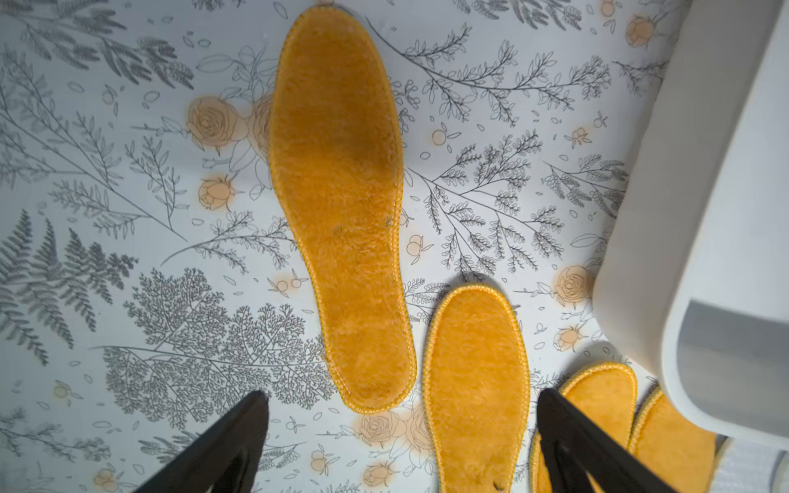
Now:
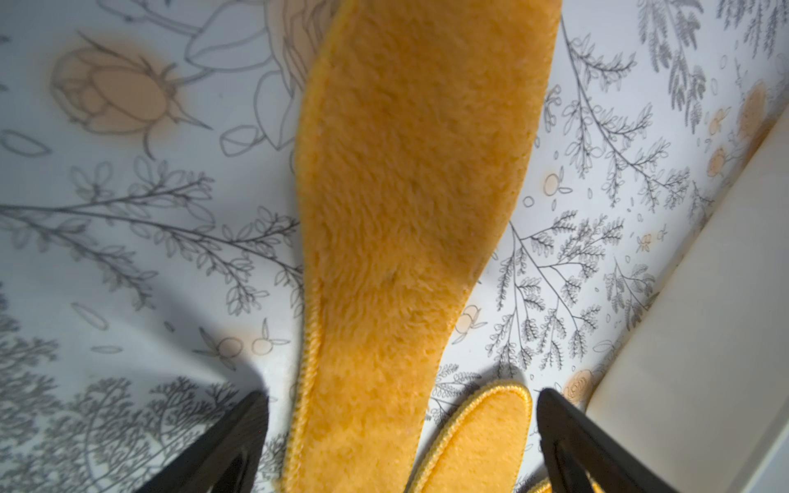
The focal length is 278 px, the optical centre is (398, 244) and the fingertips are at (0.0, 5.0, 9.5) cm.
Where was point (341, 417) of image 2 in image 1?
[342, 313]
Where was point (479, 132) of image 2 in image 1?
[356, 135]
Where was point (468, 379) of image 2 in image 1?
[438, 288]
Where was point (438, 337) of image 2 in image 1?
[384, 257]
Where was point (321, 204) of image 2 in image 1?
[288, 205]
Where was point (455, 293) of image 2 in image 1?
[382, 227]
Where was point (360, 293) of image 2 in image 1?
[321, 241]
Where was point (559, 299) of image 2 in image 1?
[496, 212]
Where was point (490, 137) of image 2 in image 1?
[364, 134]
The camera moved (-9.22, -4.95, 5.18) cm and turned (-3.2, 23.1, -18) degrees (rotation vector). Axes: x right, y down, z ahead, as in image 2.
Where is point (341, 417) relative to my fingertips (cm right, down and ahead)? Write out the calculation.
Same point in image 1: (342, 313)
Lens distortion: small
Corrected for the turn = (342, 313) rotated by (3.2, -23.1, 18) degrees = (189, 265)
Parallax in x = 189 - 341 = -152 px
Pixels from centre = 189 - 398 = -209 px
Depth = (focal length * move right - pixels from centre * move ahead) / parallax = (278 * (-9.22) - (-209) * 5.18) / (-152) = (-2563.16 - (-1082.62)) / (-152) = -1480.54 / (-152) = 9.7 cm
Right of the camera: about -2.0 cm
Down from the camera: about 5.7 cm
Offset = (right, down, depth) - fingertips = (-2.0, 5.7, 9.7) - (0.0, 5.0, 9.5) = (-2.0, 0.7, 0.2) cm
Between the fingers? maybe
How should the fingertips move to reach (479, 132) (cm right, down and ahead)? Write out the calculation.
Same point in image 1: (356, 135)
Lens distortion: small
Corrected for the turn = (356, 135) rotated by (3.2, -23.1, 18) degrees = (273, 73)
Parallax in x = 273 - 479 = -206 px
Pixels from centre = 273 - 398 = -125 px
Depth = (focal length * move right - pixels from centre * move ahead) / parallax = (278 * (-9.22) - (-125) * 5.18) / (-206) = (-2563.16 - (-647.5)) / (-206) = -1915.66 / (-206) = 9.3 cm
Right of the camera: about 2.7 cm
Down from the camera: about -3.5 cm
Offset = (right, down, depth) - fingertips = (2.7, -3.5, 9.3) - (0.0, 5.0, 9.5) = (2.7, -8.5, -0.2) cm
Between the fingers? no
